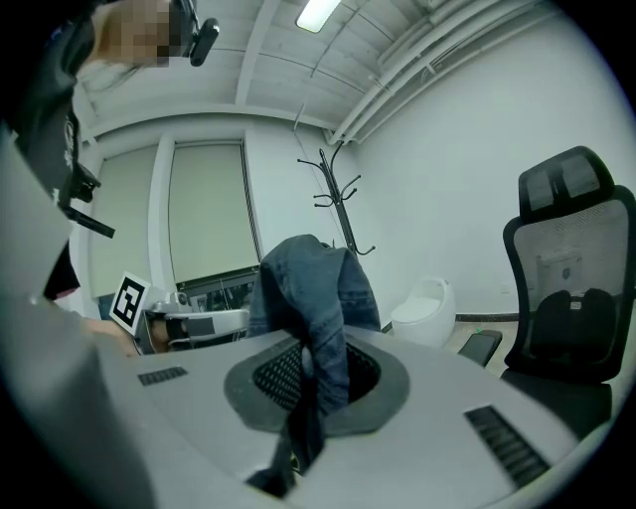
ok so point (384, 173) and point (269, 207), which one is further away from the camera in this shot Point (384, 173).
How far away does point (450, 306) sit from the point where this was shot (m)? 1.01 m.
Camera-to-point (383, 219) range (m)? 1.88 m.
